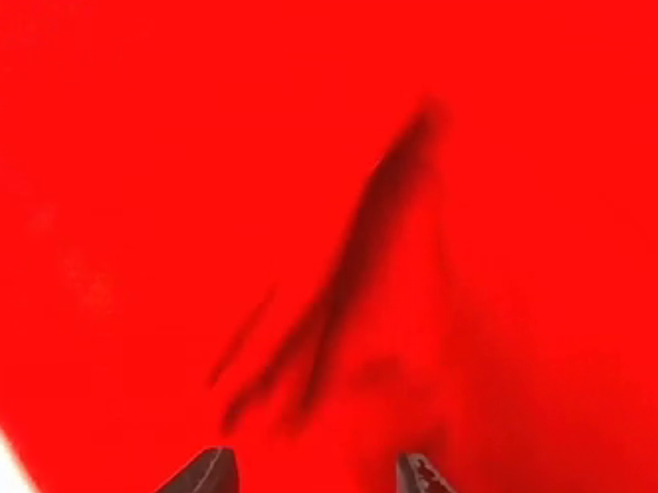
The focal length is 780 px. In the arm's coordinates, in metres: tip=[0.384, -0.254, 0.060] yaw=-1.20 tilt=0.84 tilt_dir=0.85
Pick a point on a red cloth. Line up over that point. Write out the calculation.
Red cloth: at (326, 167)
Going straight down, the gripper lands at: (372, 438)
Offset right in the image ≈ -0.015 m
Offset up in the image ≈ 0.061 m
Image right, in the arm's axes = (cos(yaw), sin(yaw)) = (cos(-1.20), sin(-1.20)) = (0.362, -0.932)
Image up, in the arm's axes = (-sin(yaw), cos(yaw)) = (0.932, 0.362)
Move = offset right * image right + offset up * image up = -0.015 * (0.362, -0.932) + 0.061 * (0.932, 0.362) = (0.051, 0.036) m
Goal = tip + move = (0.384, -0.254) + (0.051, 0.036) = (0.435, -0.218) m
Length of the move = sqrt(0.051^2 + 0.036^2) = 0.062 m
Lined up before the move (within 0.02 m)? 0.062 >= 0.02, so no
